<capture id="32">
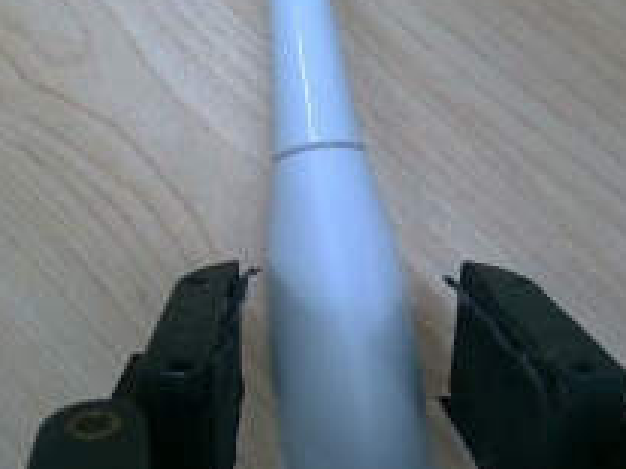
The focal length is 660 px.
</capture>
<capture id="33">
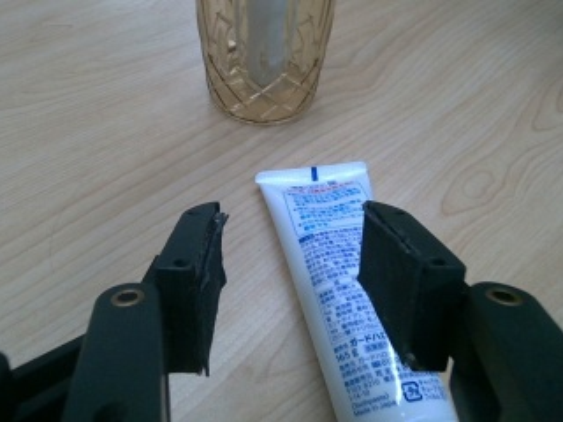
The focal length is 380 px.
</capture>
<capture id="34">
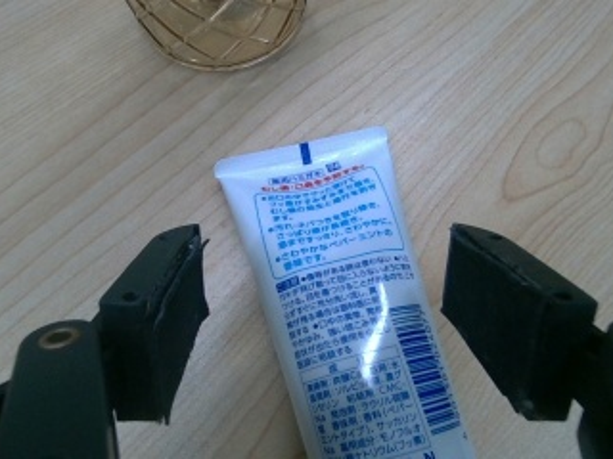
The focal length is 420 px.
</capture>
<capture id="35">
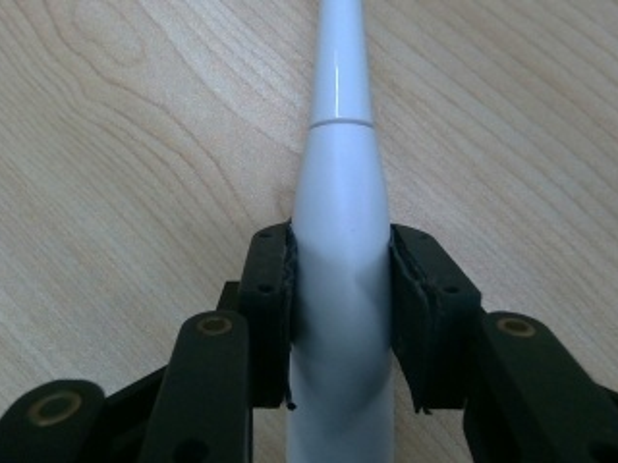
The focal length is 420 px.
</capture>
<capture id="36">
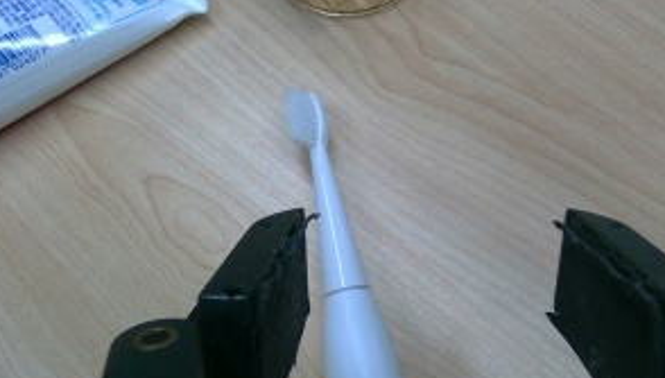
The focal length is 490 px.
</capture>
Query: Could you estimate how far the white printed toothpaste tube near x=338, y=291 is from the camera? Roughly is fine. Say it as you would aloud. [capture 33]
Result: one hundred fifty-four millimetres
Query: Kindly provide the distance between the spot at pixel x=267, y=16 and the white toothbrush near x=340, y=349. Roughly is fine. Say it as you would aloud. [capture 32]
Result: seventy-four millimetres
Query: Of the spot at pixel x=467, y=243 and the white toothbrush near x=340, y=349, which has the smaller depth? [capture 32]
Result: the white toothbrush near x=340, y=349
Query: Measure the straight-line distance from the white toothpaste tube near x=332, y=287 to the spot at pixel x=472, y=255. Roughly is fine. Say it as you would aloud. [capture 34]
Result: forty millimetres
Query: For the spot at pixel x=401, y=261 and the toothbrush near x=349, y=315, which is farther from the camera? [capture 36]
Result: the spot at pixel x=401, y=261
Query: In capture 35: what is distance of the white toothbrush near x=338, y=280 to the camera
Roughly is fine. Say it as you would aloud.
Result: eighty-five millimetres
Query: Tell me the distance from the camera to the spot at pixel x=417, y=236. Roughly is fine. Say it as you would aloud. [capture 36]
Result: one hundred eighty-four millimetres
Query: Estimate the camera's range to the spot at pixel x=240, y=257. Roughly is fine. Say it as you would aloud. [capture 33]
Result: one hundred ninety millimetres
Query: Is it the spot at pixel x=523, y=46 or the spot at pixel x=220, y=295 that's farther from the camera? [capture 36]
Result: the spot at pixel x=523, y=46
